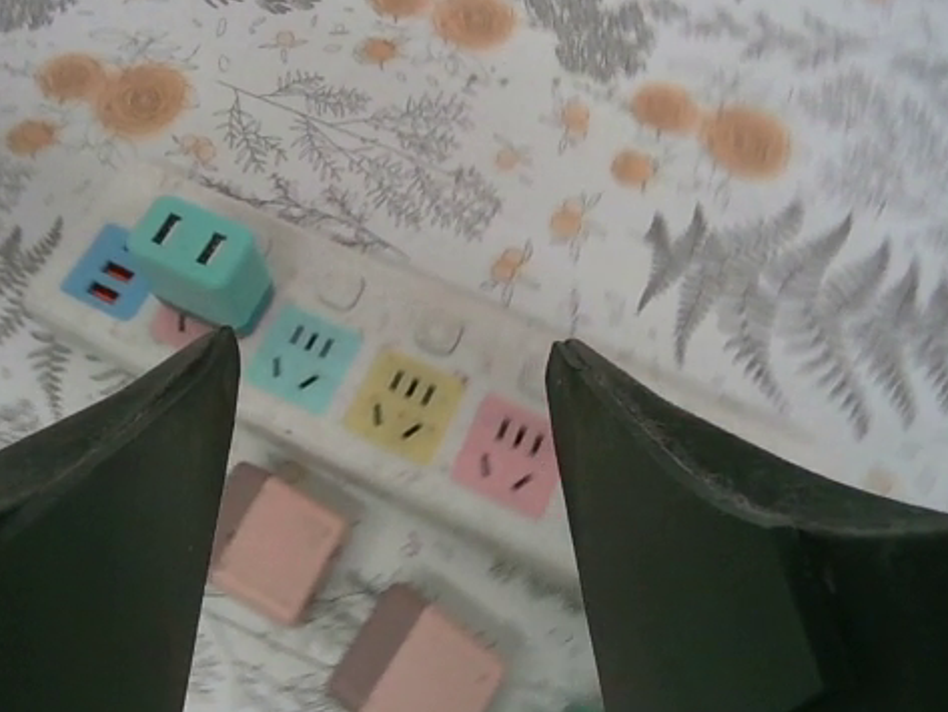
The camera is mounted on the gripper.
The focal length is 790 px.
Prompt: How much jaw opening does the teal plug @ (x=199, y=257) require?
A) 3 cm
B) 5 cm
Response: B

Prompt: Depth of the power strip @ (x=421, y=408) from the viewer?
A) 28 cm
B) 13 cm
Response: A

